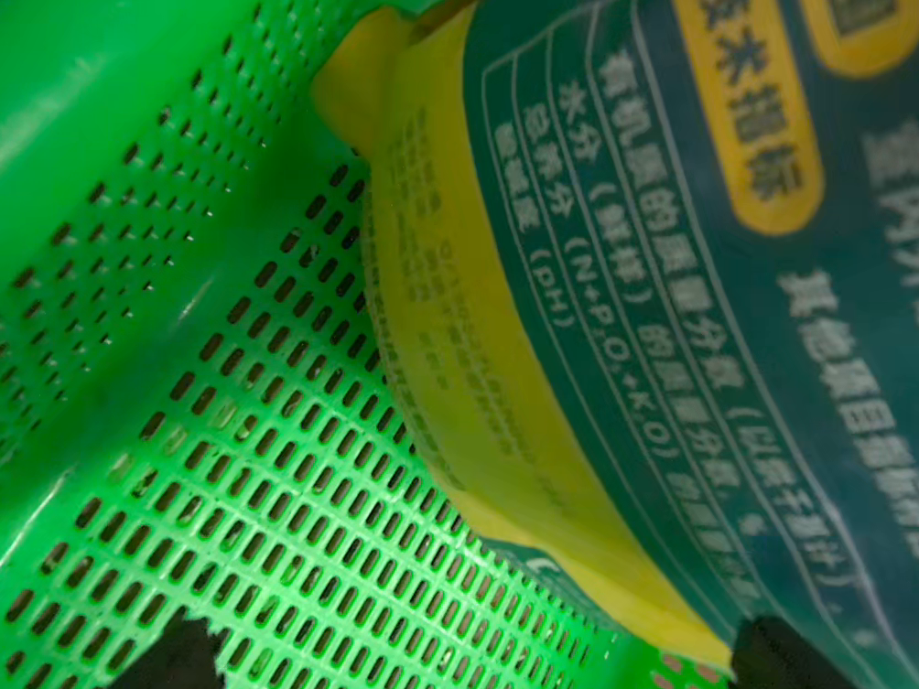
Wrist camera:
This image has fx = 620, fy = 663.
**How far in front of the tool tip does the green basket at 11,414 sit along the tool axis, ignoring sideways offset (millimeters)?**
30

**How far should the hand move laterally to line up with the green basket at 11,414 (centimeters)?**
8.4 left

